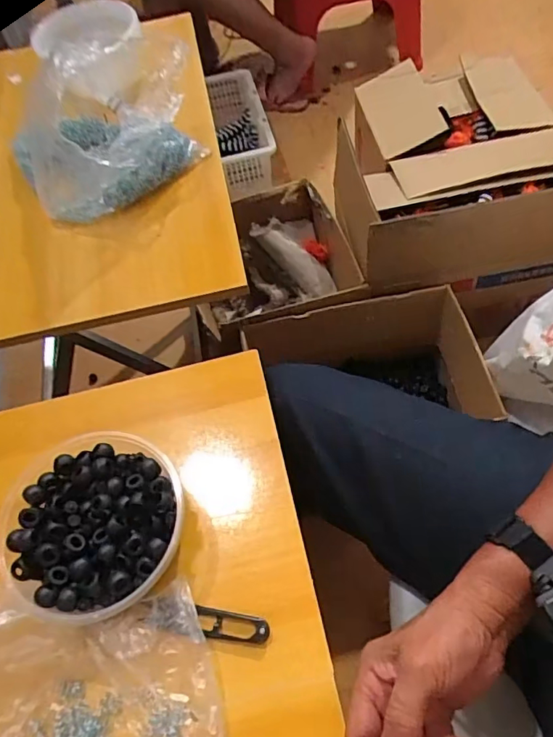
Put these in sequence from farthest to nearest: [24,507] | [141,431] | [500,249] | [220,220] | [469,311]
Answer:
[469,311] > [500,249] > [220,220] > [141,431] > [24,507]

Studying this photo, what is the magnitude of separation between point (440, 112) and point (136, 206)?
2.582ft

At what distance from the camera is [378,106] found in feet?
3.71

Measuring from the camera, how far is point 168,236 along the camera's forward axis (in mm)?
629

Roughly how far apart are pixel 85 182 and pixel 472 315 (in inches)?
27.61

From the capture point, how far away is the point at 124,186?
0.63 m

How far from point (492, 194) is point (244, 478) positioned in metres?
0.81

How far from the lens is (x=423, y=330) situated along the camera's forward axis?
3.025 ft

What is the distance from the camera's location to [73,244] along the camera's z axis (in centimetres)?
63.8

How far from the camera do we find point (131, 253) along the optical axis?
2.035 ft

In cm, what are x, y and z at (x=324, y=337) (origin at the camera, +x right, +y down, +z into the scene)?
(8.6, -5.3, 92.0)

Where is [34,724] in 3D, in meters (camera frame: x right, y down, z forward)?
(-0.175, 0.258, 0.363)

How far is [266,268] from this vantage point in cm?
101.3

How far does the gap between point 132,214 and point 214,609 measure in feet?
1.51

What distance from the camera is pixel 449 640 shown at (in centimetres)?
30.6

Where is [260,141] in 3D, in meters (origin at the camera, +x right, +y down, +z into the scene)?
(-0.036, -0.560, 1.330)

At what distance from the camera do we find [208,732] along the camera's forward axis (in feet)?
1.14

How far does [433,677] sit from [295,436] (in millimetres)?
232

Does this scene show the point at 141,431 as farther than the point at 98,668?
Yes

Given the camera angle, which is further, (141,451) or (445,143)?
(445,143)

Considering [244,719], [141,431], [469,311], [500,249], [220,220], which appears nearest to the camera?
[244,719]

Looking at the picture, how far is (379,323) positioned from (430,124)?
1.778ft

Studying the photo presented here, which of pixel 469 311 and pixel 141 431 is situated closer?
pixel 141 431
